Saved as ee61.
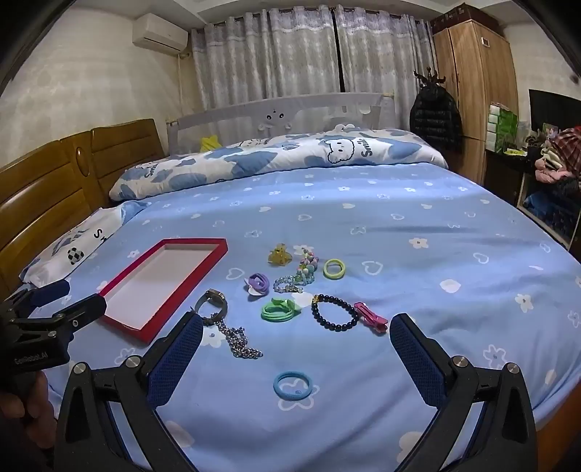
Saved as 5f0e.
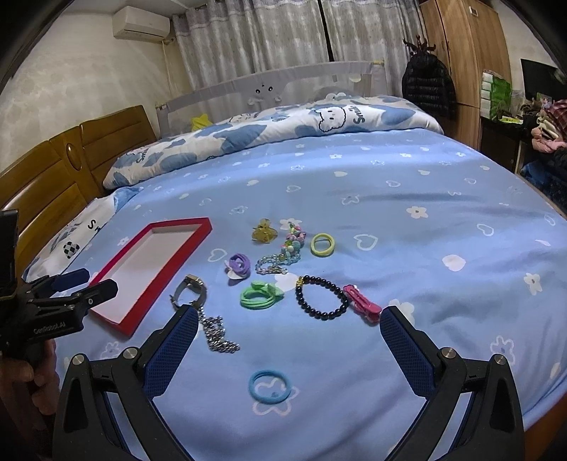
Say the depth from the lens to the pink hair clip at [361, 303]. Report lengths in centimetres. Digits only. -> 21.9
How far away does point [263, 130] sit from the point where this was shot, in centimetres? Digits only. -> 96.2
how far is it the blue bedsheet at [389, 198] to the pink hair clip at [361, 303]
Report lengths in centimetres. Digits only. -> 28.0
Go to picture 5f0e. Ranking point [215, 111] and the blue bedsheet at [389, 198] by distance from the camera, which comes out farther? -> point [215, 111]
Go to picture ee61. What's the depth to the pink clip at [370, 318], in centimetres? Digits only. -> 26.0
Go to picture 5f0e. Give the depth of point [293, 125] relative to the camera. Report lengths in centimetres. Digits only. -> 95.7
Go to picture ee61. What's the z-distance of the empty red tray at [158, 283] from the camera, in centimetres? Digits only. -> 39.8
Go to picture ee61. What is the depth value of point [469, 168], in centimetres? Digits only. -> 156.3
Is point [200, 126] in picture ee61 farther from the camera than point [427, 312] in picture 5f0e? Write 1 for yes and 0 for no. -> 1
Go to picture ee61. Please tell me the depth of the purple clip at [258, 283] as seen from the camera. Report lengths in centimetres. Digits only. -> 36.2
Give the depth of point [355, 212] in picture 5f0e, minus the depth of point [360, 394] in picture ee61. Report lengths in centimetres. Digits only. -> 21.6
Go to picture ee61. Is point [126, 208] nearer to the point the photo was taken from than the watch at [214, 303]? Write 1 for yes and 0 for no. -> 0
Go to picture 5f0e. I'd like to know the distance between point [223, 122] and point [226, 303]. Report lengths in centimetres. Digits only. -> 131.3
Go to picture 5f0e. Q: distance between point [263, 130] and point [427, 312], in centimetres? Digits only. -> 102.7
